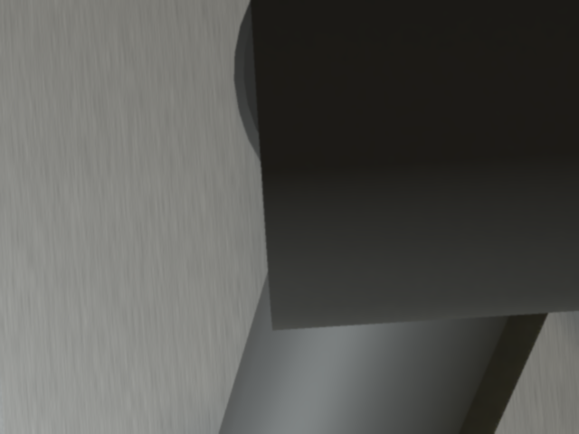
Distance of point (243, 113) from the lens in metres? Depth: 0.905 metres.
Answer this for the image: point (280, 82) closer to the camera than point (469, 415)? Yes
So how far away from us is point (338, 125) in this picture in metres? 0.514 metres.
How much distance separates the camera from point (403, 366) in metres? 0.574 metres or so.
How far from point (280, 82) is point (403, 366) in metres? ~0.096 metres
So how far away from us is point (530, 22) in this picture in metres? Point (530, 22) sits about 0.518 metres away.
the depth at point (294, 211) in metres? Around 0.518 metres.
